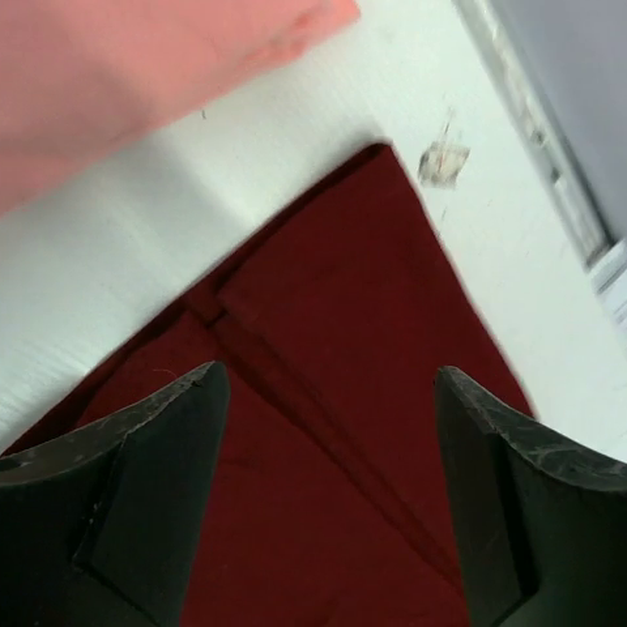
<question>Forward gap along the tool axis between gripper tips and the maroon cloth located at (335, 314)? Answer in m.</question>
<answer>0.085</answer>
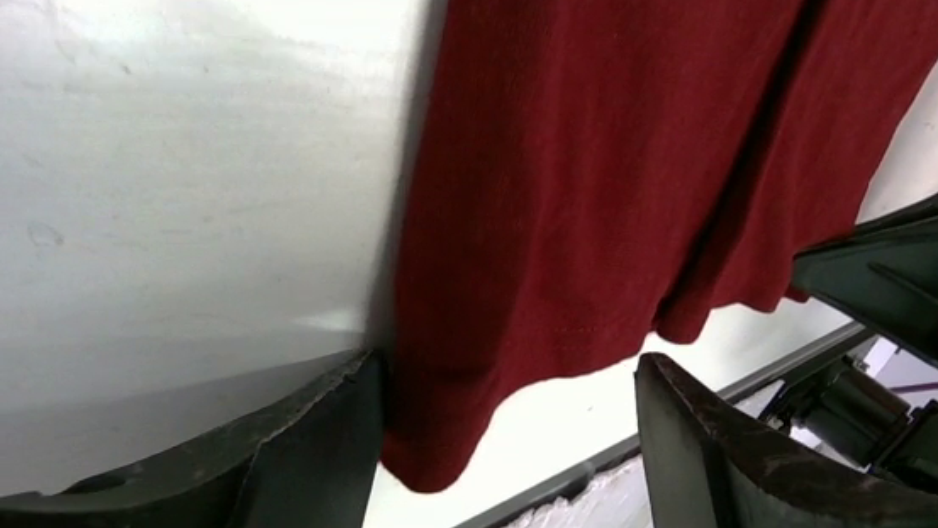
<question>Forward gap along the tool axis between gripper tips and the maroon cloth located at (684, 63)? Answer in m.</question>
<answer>0.055</answer>
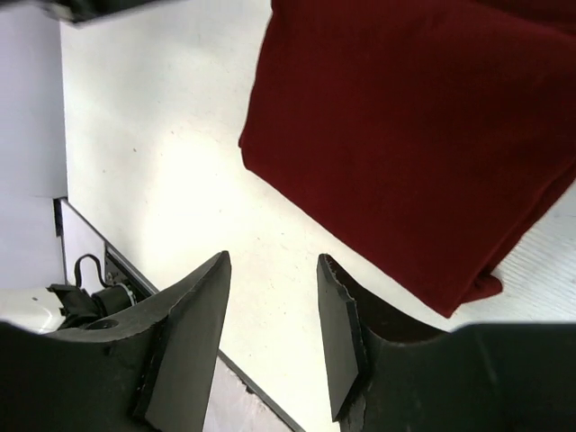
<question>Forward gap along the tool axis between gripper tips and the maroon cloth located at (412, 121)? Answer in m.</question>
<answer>0.121</answer>
